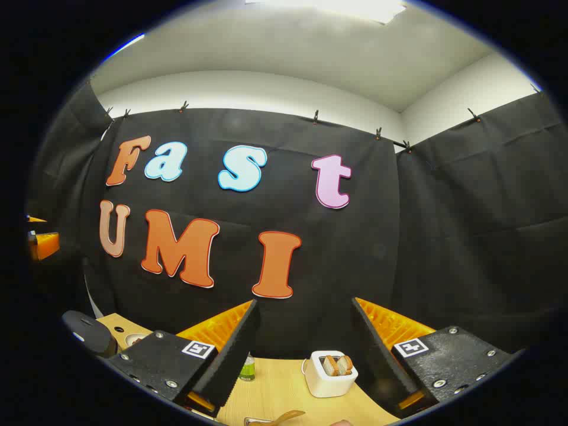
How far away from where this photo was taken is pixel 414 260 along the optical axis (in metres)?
0.738

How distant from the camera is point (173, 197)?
70.5 cm

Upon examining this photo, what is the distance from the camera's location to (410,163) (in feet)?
3.527

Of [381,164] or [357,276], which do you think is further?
[381,164]

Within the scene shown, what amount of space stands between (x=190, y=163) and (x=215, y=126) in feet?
0.903

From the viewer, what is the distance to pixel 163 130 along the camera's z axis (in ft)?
2.607

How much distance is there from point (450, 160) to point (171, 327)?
1.784 meters

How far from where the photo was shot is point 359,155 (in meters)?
1.022

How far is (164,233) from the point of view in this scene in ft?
2.199

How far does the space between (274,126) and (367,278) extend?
980 mm

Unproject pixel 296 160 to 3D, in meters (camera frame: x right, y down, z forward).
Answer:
(0.055, -0.289, 0.889)

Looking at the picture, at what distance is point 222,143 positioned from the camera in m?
0.819

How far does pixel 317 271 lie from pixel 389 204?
22.62 inches

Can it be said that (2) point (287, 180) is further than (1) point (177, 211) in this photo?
Yes

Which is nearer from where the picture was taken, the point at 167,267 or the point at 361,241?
the point at 167,267

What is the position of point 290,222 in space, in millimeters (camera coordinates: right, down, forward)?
(28, 45, 782)

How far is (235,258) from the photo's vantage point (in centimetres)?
71.9
